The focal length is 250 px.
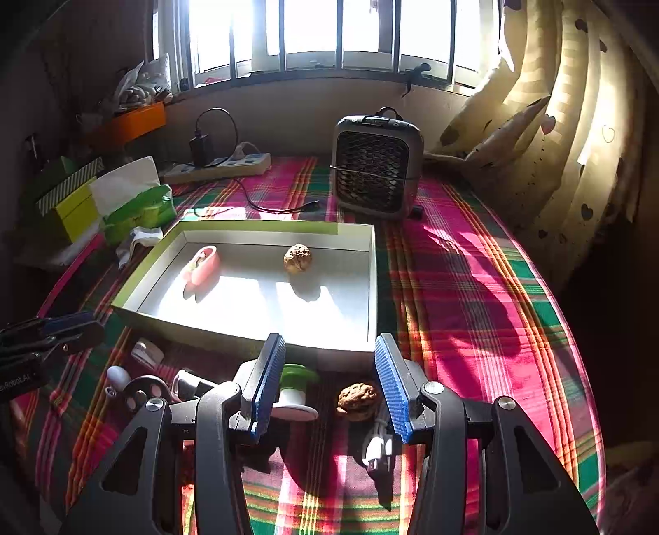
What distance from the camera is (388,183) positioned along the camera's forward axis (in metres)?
0.287

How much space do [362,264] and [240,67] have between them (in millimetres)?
641

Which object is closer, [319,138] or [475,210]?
[475,210]

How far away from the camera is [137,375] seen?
0.542 feet

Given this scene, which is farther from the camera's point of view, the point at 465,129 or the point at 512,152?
the point at 465,129

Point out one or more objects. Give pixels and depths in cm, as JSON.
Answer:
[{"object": "grey mini fan", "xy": [377, 163], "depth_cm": 27.9}, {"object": "walnut", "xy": [297, 258], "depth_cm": 24.0}, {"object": "pink clip", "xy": [201, 264], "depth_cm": 24.3}]

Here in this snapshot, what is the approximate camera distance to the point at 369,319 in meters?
0.203

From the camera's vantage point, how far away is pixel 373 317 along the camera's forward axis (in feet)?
0.625

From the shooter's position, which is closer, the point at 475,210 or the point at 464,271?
the point at 464,271

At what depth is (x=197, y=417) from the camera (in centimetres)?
6.0

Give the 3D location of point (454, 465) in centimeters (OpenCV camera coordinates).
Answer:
(3.2, 4.7, 4.4)

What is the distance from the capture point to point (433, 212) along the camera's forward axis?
0.356 m

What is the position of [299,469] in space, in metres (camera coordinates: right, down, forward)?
(-0.018, 0.123, 0.126)

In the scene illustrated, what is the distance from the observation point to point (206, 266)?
24.6 cm

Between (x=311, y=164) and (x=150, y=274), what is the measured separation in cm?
39.9

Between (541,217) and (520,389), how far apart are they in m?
0.616

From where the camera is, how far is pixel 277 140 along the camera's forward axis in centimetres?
57.5

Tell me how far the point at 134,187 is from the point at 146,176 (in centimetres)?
2.7
